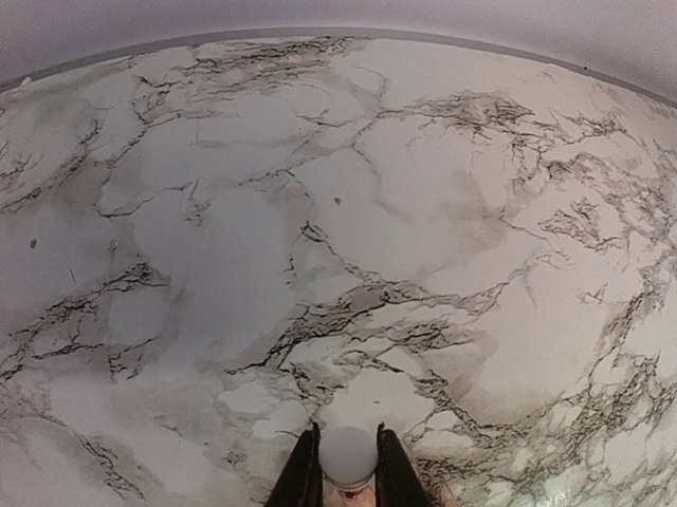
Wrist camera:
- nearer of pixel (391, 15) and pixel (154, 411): Pixel (154, 411).
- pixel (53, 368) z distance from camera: 13.7 centimeters.
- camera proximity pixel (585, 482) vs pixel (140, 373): Pixel (140, 373).
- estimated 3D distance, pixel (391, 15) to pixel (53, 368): 33.5 centimeters.
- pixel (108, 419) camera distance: 13.8 centimeters.
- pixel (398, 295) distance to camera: 18.1 centimeters.
